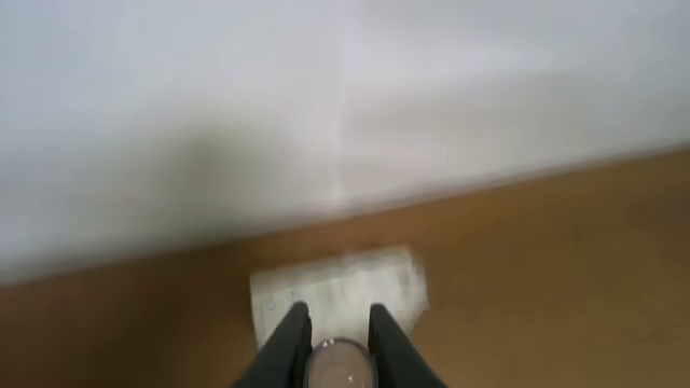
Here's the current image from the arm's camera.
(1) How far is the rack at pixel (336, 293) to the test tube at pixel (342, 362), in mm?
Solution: About 332 millimetres, straight-line.
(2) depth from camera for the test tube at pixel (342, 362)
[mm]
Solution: 75 millimetres.
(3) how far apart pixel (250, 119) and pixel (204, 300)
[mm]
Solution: Roughly 232 millimetres in a straight line.
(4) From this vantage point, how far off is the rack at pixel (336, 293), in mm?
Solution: It's about 398 millimetres away.
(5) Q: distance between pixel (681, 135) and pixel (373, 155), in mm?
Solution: Just about 607 millimetres.
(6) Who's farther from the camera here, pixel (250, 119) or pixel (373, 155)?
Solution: Pixel (373, 155) is further away.
